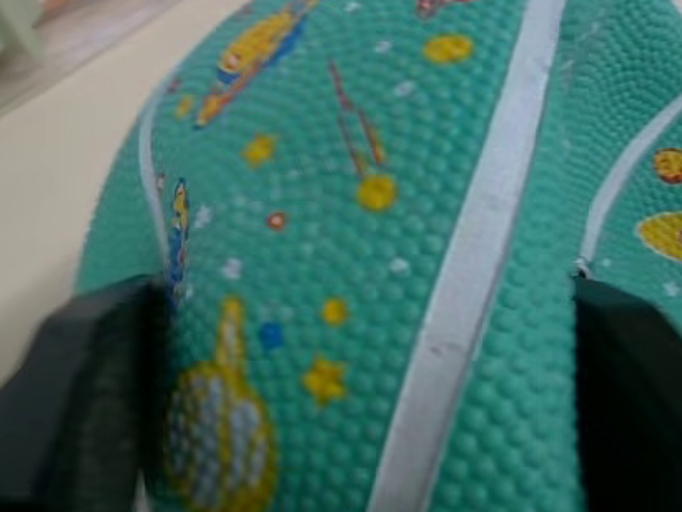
The depth of the ball at pixel (403,326) is 6.5 centimetres.
From the camera's viewpoint, the farther of the spot at (290,37) and the spot at (102,366) is the spot at (290,37).
From the camera's viewpoint, the farther of the spot at (606,54) and the spot at (62,348) is the spot at (606,54).
Of the spot at (626,25) and the spot at (514,331), the one with the larger depth is the spot at (626,25).
The estimated depth of the spot at (336,311) from the camera is 6.8 centimetres.
